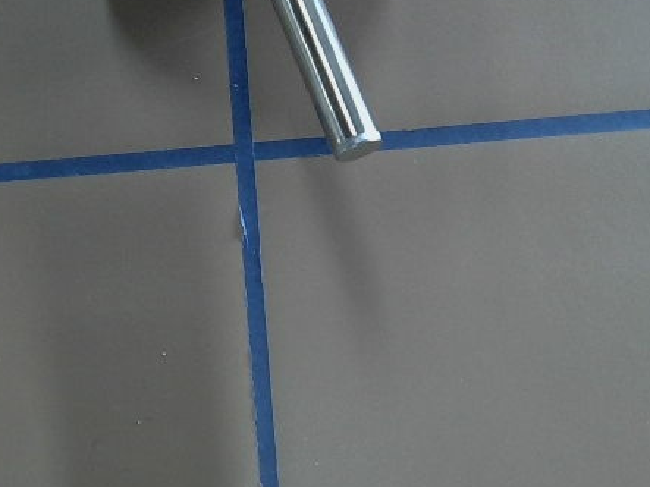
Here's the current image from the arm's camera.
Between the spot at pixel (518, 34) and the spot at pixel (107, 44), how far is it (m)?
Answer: About 0.220 m.
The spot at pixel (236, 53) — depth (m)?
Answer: About 0.365 m.
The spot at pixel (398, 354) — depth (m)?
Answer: About 0.363 m.
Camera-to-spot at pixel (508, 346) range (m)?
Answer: About 0.363 m.
